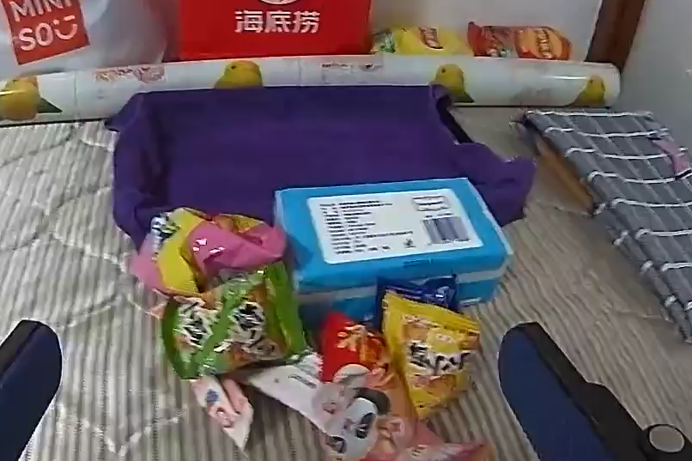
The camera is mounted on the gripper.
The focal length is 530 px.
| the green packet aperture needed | 5 centimetres |
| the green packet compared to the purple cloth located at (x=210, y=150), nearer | The green packet |
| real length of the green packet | 8 centimetres |
